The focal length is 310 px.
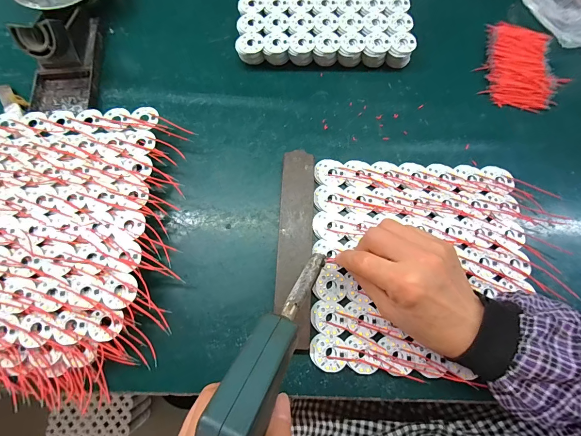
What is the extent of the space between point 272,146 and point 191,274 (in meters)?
0.17

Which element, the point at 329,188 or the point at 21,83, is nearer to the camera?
the point at 329,188

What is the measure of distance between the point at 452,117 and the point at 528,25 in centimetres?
20.0

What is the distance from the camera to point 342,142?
359 mm

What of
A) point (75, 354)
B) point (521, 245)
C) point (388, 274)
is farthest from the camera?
point (521, 245)

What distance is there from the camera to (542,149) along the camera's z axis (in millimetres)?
361

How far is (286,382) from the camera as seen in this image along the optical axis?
284 mm

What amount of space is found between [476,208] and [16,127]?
504 mm

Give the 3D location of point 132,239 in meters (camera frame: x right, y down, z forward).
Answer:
(-0.150, 0.020, 0.289)

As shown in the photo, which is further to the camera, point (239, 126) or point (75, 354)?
point (239, 126)

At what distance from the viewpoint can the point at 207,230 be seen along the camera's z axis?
32.5cm

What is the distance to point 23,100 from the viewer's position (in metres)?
0.37

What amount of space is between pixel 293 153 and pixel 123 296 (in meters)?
0.22

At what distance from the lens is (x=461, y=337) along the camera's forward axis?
0.23 m

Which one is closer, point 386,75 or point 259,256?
point 259,256

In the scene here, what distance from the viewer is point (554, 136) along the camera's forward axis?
0.36m

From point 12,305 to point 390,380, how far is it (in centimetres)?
34.7

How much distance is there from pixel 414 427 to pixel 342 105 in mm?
379

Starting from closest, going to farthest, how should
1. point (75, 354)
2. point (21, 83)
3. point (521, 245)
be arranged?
point (75, 354) < point (521, 245) < point (21, 83)

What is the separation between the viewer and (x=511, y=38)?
0.39m

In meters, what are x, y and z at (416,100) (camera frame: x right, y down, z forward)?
(0.155, -0.144, 0.376)

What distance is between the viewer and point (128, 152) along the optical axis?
0.32 meters

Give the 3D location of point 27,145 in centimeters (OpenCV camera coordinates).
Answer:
(-27.8, -7.6, 32.3)
